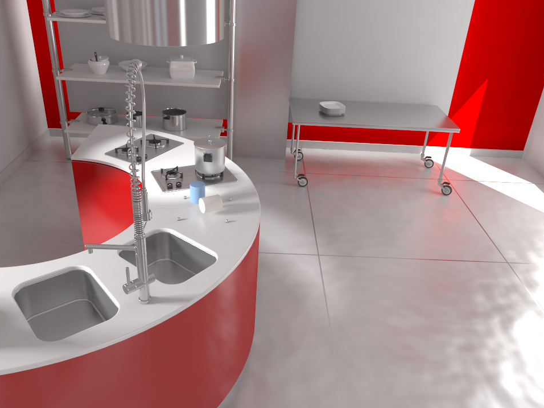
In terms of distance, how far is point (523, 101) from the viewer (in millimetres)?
5634

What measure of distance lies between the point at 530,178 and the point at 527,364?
2998 millimetres

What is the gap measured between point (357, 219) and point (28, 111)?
11.6 ft

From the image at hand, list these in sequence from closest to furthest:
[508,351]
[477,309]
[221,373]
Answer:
[221,373] → [508,351] → [477,309]

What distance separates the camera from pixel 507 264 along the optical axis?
3.97 metres

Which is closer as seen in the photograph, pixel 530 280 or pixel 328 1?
pixel 530 280

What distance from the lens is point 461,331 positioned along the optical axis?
325cm

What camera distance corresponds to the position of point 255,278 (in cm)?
269

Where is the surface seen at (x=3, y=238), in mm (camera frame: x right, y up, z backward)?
(-2079, -264, -3889)

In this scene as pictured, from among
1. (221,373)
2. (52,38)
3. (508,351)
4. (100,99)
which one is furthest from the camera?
(100,99)

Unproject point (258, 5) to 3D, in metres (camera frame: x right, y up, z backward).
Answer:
(-0.13, 1.87, -4.78)

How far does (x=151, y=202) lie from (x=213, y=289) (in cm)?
80

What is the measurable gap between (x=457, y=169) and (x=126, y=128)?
3.63 meters

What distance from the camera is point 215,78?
189 inches

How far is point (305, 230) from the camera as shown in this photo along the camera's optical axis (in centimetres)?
424

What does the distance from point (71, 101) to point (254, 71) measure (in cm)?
194

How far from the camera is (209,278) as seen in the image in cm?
216

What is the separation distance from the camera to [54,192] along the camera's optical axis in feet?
15.0

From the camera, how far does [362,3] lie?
15.9 feet

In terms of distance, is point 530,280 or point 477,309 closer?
point 477,309

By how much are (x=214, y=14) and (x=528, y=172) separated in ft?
14.3

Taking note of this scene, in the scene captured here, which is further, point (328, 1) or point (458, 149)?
point (458, 149)

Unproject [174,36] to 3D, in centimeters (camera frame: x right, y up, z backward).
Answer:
(-49, 85, -255)
